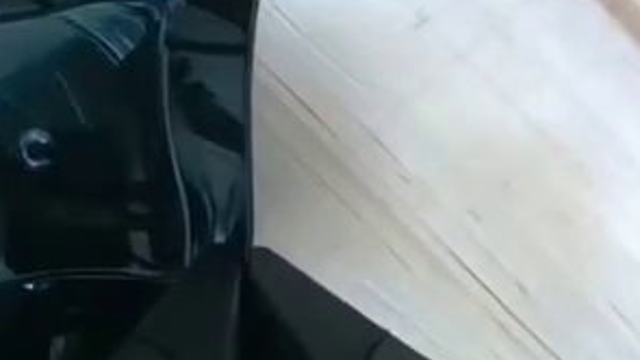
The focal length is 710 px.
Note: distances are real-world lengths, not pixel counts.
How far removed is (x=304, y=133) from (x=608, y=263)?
2.24 inches

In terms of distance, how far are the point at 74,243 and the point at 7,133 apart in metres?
0.02

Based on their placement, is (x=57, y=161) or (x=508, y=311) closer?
(x=57, y=161)

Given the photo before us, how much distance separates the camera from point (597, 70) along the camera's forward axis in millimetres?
132

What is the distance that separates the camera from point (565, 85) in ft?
0.43

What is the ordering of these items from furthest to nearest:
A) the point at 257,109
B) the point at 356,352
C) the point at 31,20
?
the point at 257,109
the point at 31,20
the point at 356,352

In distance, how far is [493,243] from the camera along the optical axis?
0.14 metres

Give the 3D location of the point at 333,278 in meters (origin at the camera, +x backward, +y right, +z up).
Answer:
(-0.133, 0.002, -0.018)

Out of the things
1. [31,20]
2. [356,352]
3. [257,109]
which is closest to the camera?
[356,352]

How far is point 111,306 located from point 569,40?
0.291 feet

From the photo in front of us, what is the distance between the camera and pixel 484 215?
0.439 ft

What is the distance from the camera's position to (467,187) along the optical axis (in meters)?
0.13

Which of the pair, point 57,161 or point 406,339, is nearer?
point 57,161

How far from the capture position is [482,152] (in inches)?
5.21

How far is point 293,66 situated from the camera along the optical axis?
0.13 meters

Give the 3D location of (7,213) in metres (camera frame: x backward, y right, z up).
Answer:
(-0.104, -0.049, -0.005)

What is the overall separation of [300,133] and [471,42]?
0.03m

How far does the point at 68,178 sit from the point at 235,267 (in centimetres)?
3.0

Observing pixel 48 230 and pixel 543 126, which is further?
pixel 543 126

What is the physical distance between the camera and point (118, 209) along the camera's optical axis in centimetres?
10.6

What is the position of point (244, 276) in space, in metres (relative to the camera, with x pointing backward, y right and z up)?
(-0.095, -0.010, -0.013)

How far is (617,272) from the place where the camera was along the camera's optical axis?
137 mm
